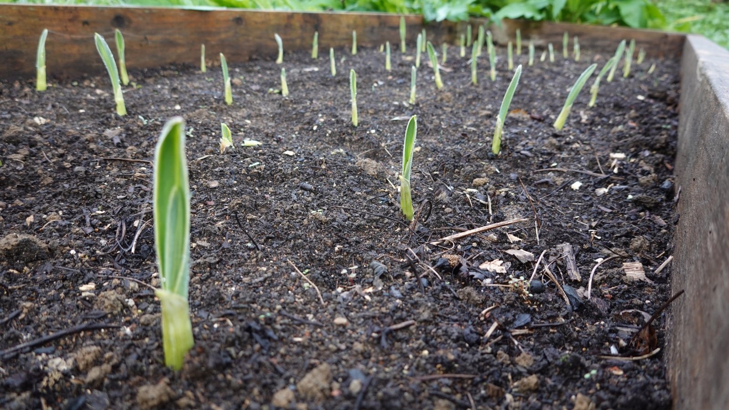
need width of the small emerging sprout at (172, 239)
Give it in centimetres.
1.2 cm
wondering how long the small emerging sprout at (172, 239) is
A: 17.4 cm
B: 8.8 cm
B
